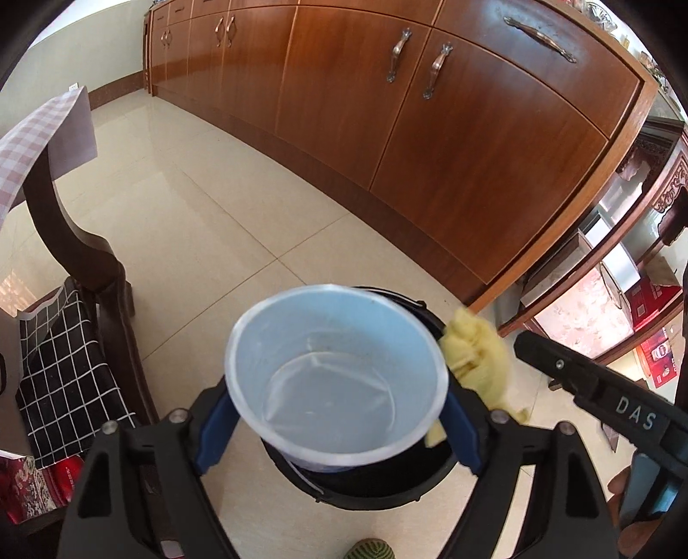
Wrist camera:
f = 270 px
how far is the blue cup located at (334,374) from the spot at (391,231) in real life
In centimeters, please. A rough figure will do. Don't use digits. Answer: Sixty-one centimetres.
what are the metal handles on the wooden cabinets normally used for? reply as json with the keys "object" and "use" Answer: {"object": "cabinet handle", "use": "pulling the doors and drawers open or closed"}
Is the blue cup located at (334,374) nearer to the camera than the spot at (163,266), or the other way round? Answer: The blue cup located at (334,374).
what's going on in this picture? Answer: a gripper is holding a pale blue plastic container over a black bucket on a tiled floor, with a yellow cloth beside it and wooden cabinets behind.
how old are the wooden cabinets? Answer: i can't tell their age from the photo.
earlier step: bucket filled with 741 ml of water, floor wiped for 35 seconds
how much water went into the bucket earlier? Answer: 741 ml
